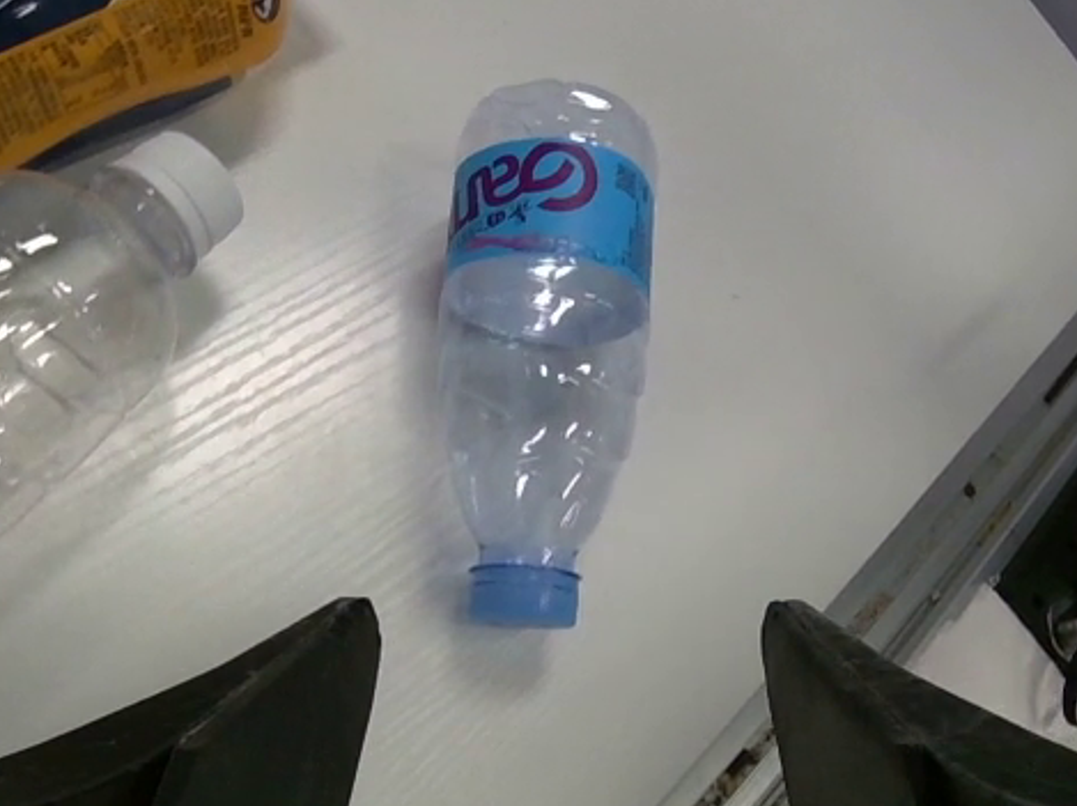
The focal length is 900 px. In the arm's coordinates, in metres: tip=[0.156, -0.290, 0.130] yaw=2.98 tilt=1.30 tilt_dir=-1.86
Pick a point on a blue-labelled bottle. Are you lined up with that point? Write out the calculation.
Blue-labelled bottle: pixel (545, 292)
Spot straight below the gripper: (402, 723)
Offset right in the image ≈ 0.018 m
Offset up in the image ≈ 0.110 m
Image right, in the arm's axes = (cos(yaw), sin(yaw)) = (cos(2.98), sin(2.98)) = (-0.987, 0.161)
Image up, in the arm's axes = (-sin(yaw), cos(yaw)) = (-0.161, -0.987)
Move = offset right × image right + offset up × image up = 0.018 × (-0.987, 0.161) + 0.110 × (-0.161, -0.987) = (-0.035, -0.106) m
Goal = tip + move = (0.156, -0.290) + (-0.035, -0.106) = (0.121, -0.396) m
Distance to move = √((-0.035)² + (-0.106)²) = 0.112 m
Lined up (within 0.02 m)? 0.112 ≥ 0.02, so no
